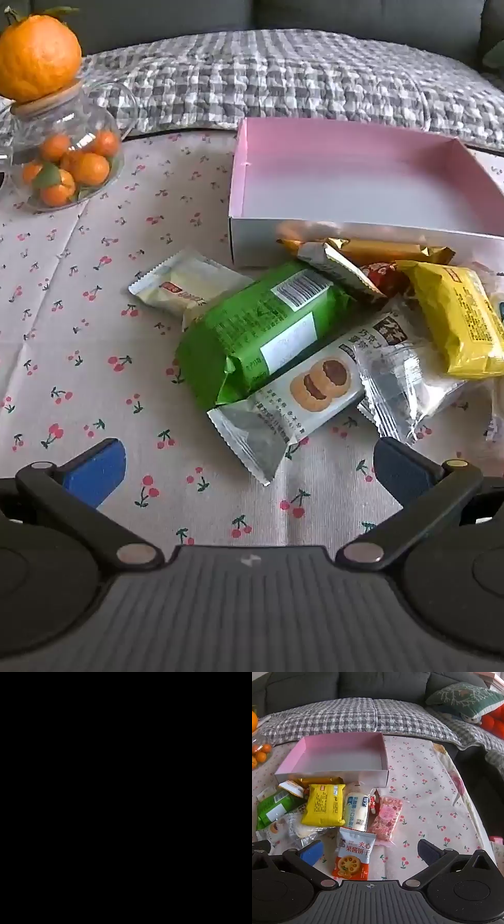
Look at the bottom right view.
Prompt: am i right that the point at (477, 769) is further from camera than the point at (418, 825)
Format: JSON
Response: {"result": true}

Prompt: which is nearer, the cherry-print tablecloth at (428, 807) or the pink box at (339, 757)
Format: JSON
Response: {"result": "cherry-print tablecloth"}

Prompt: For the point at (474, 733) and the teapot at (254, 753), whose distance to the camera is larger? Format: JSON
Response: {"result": "point at (474, 733)"}

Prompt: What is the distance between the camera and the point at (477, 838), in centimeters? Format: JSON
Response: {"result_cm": 22.8}

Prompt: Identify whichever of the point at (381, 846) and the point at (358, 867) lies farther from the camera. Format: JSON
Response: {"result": "point at (381, 846)"}

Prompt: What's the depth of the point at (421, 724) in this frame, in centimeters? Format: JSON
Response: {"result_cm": 47.2}

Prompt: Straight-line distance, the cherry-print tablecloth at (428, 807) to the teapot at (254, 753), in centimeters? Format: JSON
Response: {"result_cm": 55.6}

